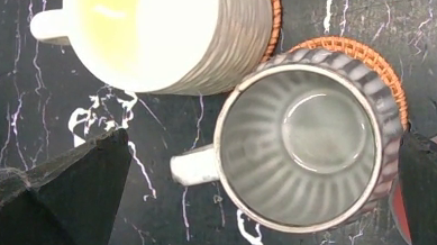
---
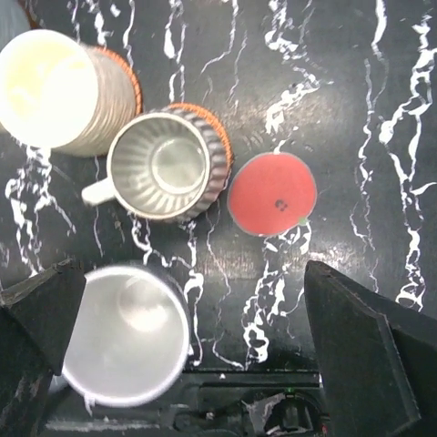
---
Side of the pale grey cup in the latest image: left.
